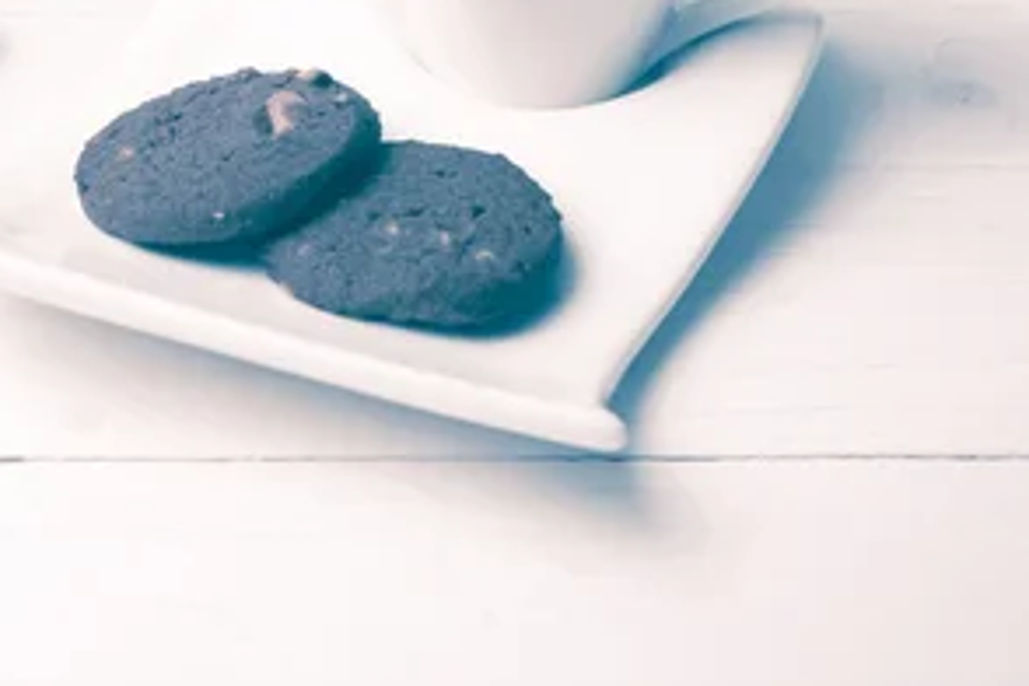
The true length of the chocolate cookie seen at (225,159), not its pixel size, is 1.9 in.
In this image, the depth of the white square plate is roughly 25.8 in.
